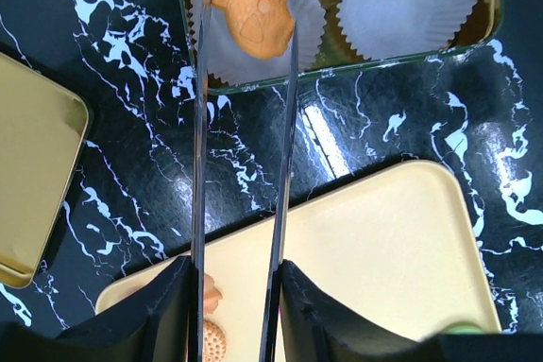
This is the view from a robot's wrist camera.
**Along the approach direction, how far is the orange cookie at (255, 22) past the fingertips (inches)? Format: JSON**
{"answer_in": 4.9}

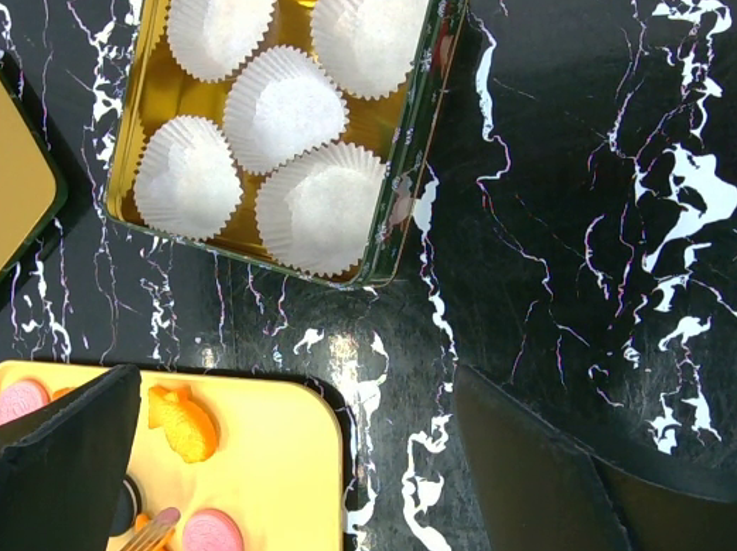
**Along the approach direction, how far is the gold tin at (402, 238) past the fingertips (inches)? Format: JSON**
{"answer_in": 5.5}

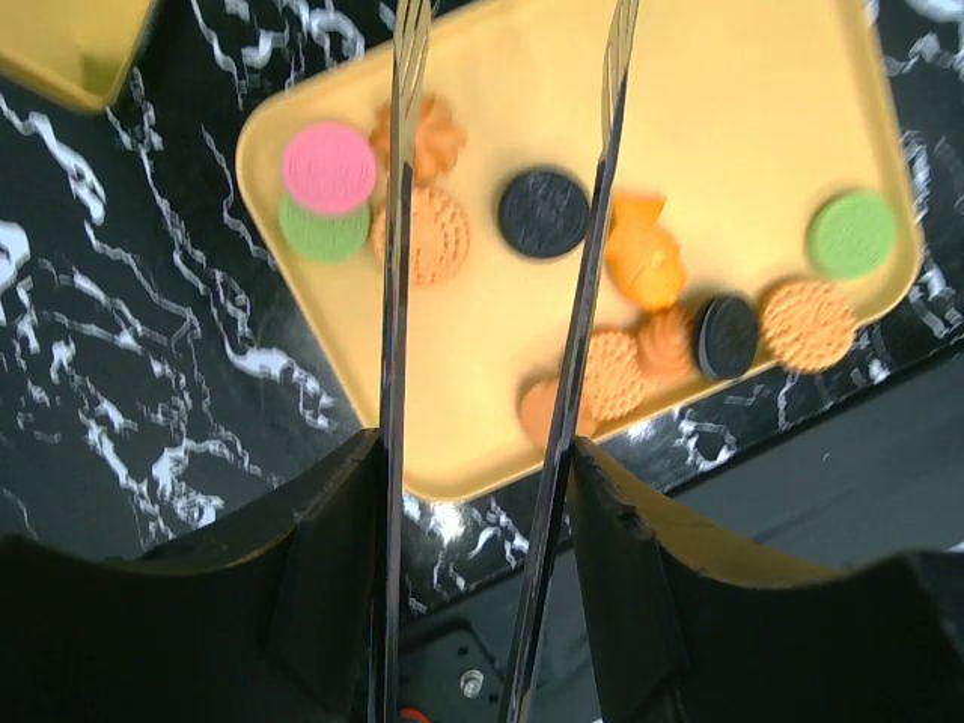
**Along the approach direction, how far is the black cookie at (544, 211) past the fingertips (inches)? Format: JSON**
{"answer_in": 6.4}

